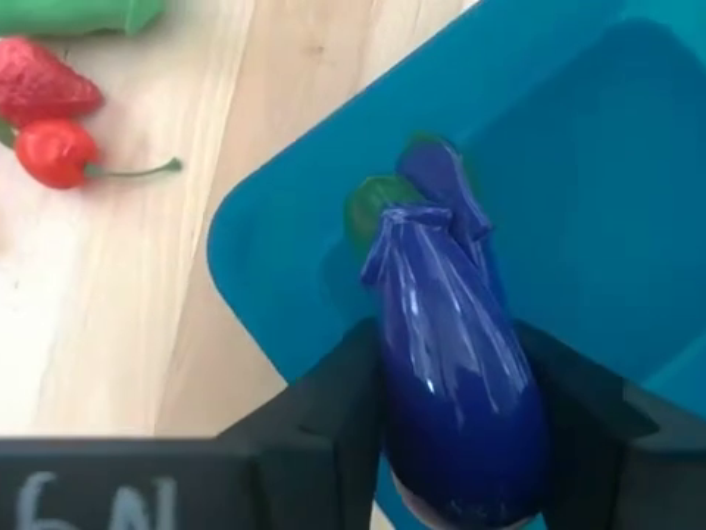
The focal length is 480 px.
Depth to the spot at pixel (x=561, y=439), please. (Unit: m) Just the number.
0.07
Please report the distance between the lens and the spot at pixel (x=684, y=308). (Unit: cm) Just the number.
16
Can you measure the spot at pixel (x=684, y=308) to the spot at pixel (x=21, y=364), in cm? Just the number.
25
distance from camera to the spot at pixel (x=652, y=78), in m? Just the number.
0.17
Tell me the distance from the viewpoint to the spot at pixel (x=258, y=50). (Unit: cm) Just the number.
19
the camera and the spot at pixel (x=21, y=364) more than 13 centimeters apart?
yep
